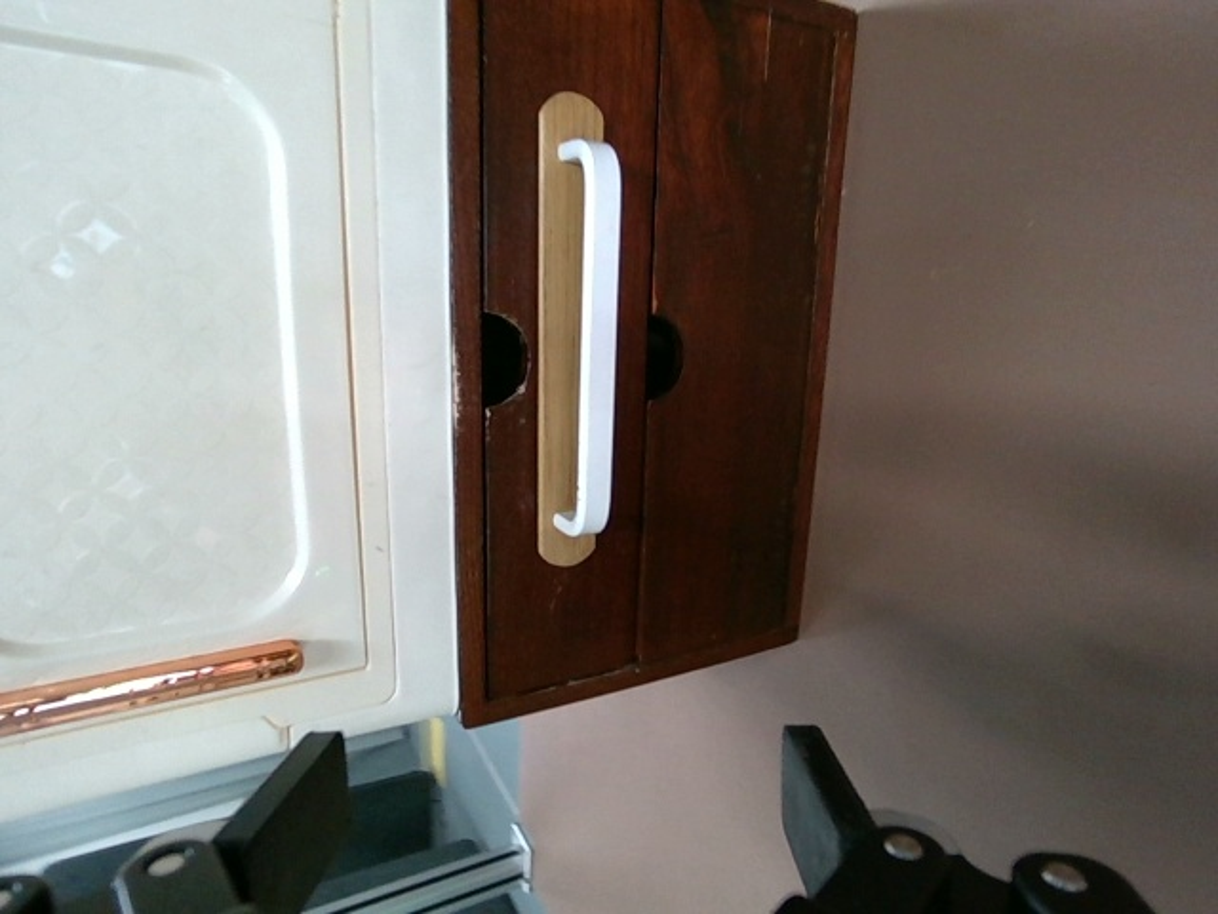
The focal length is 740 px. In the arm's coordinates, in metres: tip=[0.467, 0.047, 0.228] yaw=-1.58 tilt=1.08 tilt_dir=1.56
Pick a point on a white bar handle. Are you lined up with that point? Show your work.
White bar handle: pixel (592, 336)
Going straight down, the gripper lands at: (1129, 552)
Gap right in the image ≈ -0.131 m
Gap up in the image ≈ 0.082 m
Image right, in the arm's axes = (cos(yaw), sin(yaw)) = (cos(-1.58), sin(-1.58)) = (-0.009, -1.000)
Image up, in the arm's axes = (-sin(yaw), cos(yaw)) = (1.000, -0.009)
Move = gap right * image right + gap up * image up = -0.131 * (-0.009, -1.000) + 0.082 * (1.000, -0.009) = (0.083, 0.130) m
Target = tip + move = (0.467, 0.047) + (0.083, 0.130) = (0.550, 0.177) m
Distance to move = sqrt(0.083^2 + 0.130^2) = 0.154 m
Lined up (within 0.02 m)? 0.154 >= 0.02, so no
